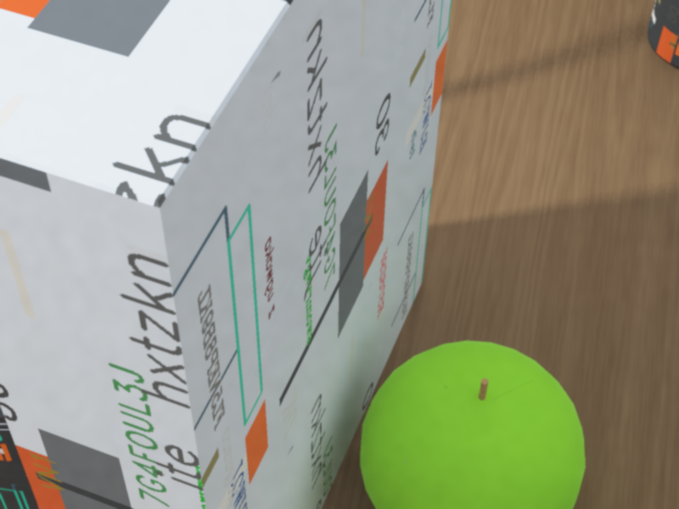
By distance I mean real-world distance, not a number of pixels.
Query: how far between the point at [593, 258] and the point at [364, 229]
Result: 0.194 m
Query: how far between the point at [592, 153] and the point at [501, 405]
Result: 0.218 m
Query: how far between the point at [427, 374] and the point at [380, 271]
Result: 0.043 m
